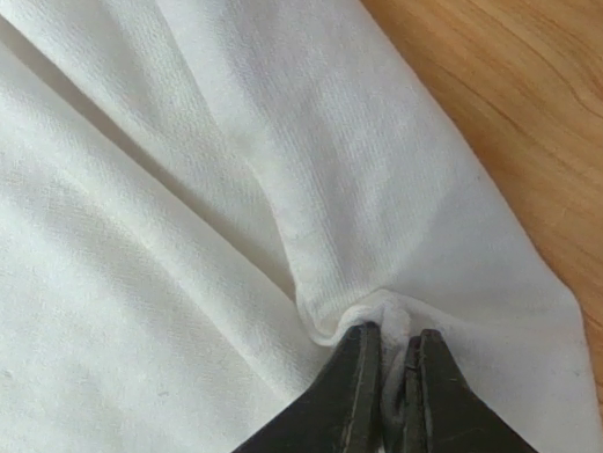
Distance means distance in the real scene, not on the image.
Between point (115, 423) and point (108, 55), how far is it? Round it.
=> About 8 cm.
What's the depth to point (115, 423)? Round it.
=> About 17 cm.
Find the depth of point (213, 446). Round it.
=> About 16 cm.
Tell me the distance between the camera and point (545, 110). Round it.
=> About 14 cm.
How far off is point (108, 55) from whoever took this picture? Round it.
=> About 14 cm.
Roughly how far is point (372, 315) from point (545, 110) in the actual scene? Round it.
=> About 5 cm.
